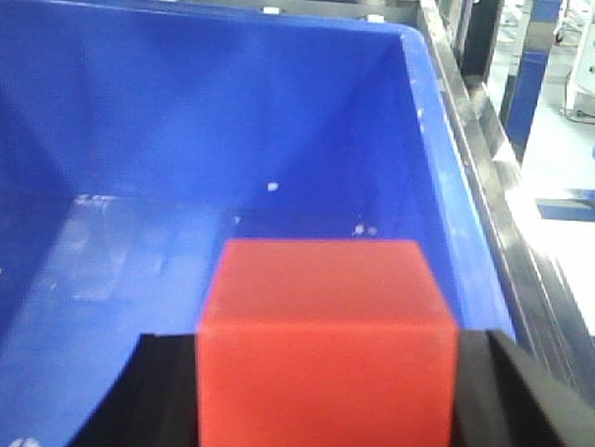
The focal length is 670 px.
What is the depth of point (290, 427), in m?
0.085
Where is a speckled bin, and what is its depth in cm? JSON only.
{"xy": [65, 139], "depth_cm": 53.4}
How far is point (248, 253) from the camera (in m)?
0.108
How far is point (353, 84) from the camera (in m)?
0.505
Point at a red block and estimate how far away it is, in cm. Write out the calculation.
Location: (322, 368)
Opposite edges: (198, 389), (454, 389)
Span in pixels = 454 - 198 = 256 px
Physical span ≈ 3.3 cm
Distance = focal length * physical span / span in pixels = 670 * 3.3 / 256 = 8.6 cm
